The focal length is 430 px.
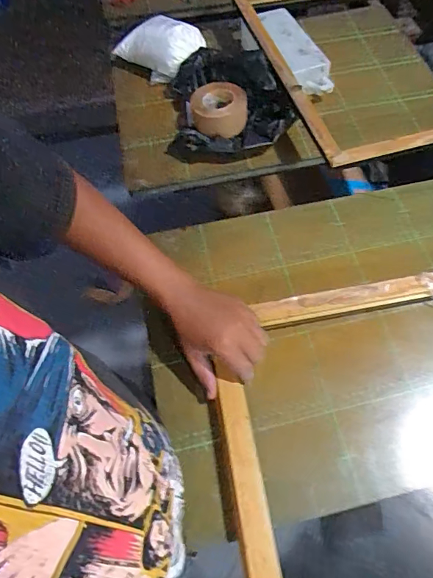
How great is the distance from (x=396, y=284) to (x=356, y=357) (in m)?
0.108

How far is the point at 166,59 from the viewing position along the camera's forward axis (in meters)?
0.751

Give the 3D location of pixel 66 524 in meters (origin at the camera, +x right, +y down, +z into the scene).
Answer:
(-0.093, 0.147, 0.287)

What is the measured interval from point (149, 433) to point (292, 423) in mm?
183

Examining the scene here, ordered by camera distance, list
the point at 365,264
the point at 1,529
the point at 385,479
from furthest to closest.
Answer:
the point at 365,264 > the point at 385,479 > the point at 1,529

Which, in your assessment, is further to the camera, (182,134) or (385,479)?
(182,134)

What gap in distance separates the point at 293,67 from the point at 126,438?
639 millimetres

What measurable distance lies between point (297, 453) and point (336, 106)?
0.569 meters

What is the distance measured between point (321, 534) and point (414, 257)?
0.370m

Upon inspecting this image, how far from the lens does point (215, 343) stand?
48.1 centimetres

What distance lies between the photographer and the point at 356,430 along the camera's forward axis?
0.497 m

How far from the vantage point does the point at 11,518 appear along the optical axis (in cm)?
24.7

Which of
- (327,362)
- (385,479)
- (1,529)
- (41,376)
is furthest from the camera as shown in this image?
(327,362)

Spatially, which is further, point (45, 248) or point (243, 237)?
point (243, 237)

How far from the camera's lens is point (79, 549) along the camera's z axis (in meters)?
0.293

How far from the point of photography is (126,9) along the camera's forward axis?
0.938 meters

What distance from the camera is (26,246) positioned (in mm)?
487

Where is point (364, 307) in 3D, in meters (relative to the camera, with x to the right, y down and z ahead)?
(0.190, 0.023, 0.546)

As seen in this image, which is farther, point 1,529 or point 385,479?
point 385,479

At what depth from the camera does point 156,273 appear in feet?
1.622

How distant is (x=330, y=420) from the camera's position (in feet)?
1.656

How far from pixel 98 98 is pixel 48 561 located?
717mm

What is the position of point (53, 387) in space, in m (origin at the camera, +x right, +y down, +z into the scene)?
(-0.106, 0.064, 0.295)
